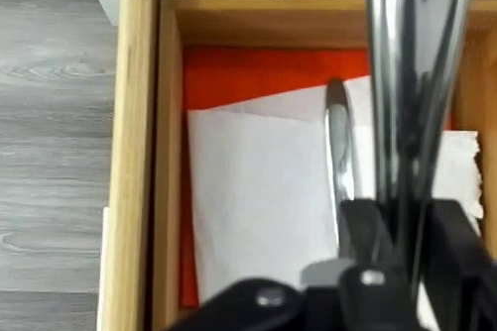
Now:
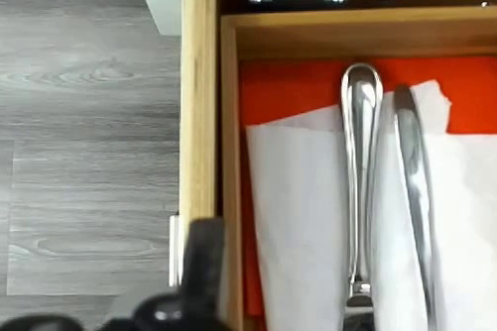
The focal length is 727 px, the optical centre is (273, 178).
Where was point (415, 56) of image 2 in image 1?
[359, 49]
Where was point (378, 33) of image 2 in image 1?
[322, 22]
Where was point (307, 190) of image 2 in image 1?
[246, 185]
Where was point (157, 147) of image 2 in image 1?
hidden
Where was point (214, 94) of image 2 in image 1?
[148, 82]
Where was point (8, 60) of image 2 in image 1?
out of view
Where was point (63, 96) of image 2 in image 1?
[33, 90]
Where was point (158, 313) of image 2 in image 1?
on the gripper
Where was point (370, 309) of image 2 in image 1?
hidden
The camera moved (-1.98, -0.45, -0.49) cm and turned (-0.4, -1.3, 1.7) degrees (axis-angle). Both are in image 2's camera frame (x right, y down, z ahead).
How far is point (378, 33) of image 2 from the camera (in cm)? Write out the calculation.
In image 1: (322, 22)
Lens distortion: small
With the camera's turn undone = (322, 22) rotated by (0.4, 1.3, -1.7) degrees = (334, 15)
Disparity in x = 334 − 378 = -44 px
Pixels from centre = 334 − 273 = 61 px
Depth = (focal length × move right − pixels from centre × move ahead) ÷ disparity = (727 × (-1.98) − 61 × (-0.49)) ÷ (-44) = (-1439.46 − (-29.89)) ÷ (-44) = -1409.57 ÷ (-44) = 32.0 cm
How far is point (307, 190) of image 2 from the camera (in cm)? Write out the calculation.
In image 1: (246, 185)
Lens distortion: small
With the camera's turn undone = (246, 185) rotated by (0.4, 1.3, -1.7) degrees = (263, 180)
Disparity in x = 263 − 307 = -44 px
Pixels from centre = 263 − 273 = -10 px
Depth = (focal length × move right − pixels from centre × move ahead) ÷ disparity = (727 × (-1.98) − (-10) × (-0.49)) ÷ (-44) = (-1439.46 − 4.9) ÷ (-44) = -1444.36 ÷ (-44) = 32.8 cm
